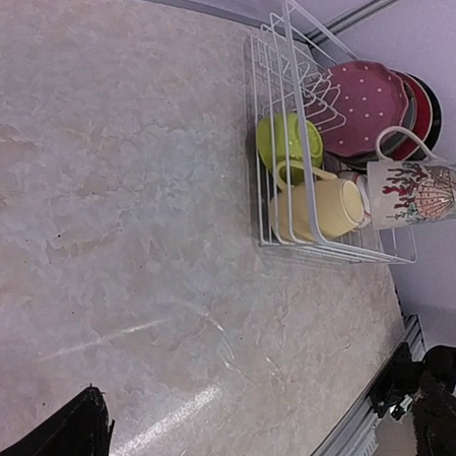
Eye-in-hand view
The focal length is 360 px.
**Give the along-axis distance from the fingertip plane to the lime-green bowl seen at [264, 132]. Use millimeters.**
Roughly 425 mm.

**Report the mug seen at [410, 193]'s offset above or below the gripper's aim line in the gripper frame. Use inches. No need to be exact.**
Move the gripper 2 in down.

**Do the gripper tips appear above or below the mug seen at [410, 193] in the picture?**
In the picture, the gripper tips are below the mug seen at [410, 193].

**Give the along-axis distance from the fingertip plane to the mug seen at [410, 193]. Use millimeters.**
Roughly 329 mm.

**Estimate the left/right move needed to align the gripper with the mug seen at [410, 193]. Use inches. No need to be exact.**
Close to 8 in right.

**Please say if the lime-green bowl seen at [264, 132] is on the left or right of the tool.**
Pretty sure it's right.

